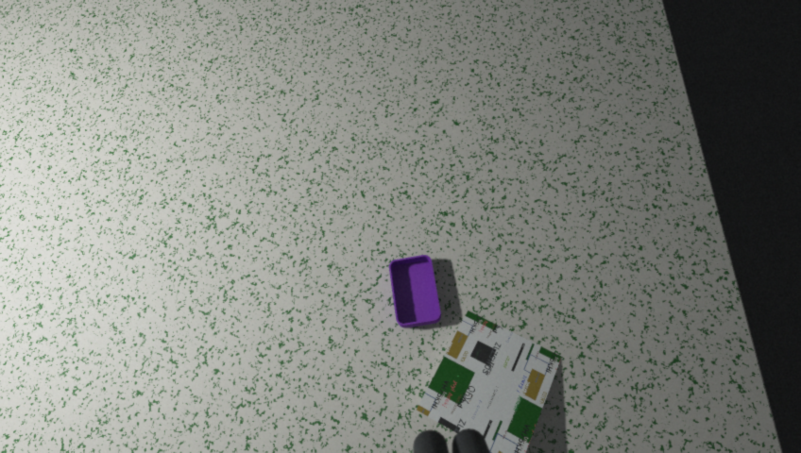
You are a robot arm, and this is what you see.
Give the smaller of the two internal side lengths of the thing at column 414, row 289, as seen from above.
approximately 38 millimetres
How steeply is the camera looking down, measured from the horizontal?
approximately 67°
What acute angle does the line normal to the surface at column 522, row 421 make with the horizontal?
approximately 75°
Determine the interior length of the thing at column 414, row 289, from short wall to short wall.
approximately 60 millimetres
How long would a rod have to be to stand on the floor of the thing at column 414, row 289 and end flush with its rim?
approximately 12 millimetres
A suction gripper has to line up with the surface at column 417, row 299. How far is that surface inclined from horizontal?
approximately 0°
